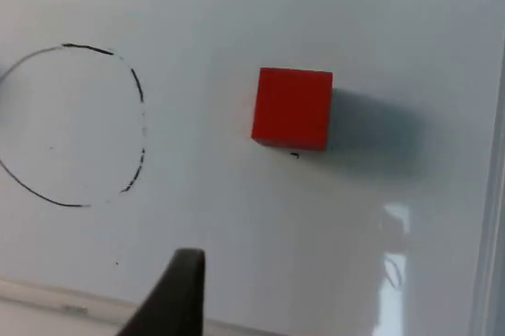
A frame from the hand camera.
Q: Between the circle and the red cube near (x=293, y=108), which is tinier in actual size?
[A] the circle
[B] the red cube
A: [B] the red cube
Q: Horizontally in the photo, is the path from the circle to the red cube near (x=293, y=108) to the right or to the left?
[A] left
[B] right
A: [B] right
